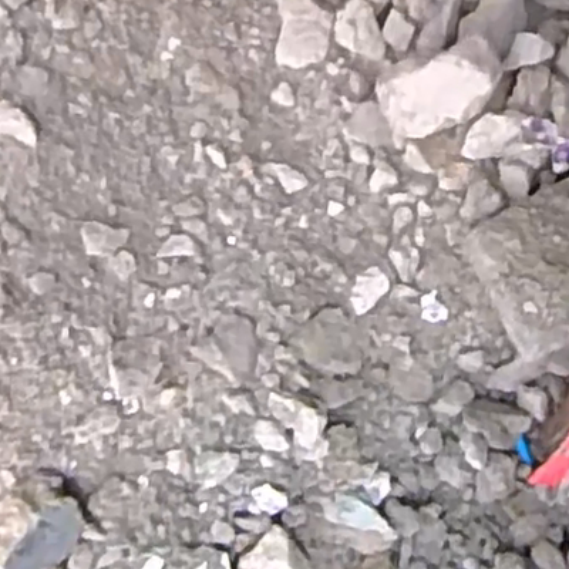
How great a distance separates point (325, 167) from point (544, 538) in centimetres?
31.0

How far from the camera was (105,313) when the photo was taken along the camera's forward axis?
68.4 cm

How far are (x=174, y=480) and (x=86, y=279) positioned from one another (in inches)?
5.89

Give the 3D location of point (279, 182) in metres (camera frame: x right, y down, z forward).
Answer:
(-0.003, -0.075, 0.719)

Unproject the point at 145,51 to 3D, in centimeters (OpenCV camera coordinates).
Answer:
(-10.2, -17.4, 74.2)

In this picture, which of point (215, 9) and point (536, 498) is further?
point (215, 9)

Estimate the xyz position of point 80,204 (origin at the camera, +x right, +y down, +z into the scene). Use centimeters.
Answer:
(-14.1, -5.6, 69.6)

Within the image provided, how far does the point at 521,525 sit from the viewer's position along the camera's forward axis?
0.659 metres

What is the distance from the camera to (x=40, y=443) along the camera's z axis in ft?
2.196

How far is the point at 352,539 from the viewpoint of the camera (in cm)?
66.5

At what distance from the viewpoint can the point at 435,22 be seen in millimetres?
707

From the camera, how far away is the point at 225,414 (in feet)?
2.165

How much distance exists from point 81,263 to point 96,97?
0.126 metres

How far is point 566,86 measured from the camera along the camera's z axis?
26.14 inches

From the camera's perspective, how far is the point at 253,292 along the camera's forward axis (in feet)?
2.240

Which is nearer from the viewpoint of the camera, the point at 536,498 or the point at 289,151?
the point at 536,498

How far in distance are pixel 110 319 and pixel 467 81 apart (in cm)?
29.1

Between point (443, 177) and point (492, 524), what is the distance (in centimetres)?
25.2

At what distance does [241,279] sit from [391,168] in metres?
0.141

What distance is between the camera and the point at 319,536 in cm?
66.2

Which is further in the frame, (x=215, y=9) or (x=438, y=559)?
(x=215, y=9)
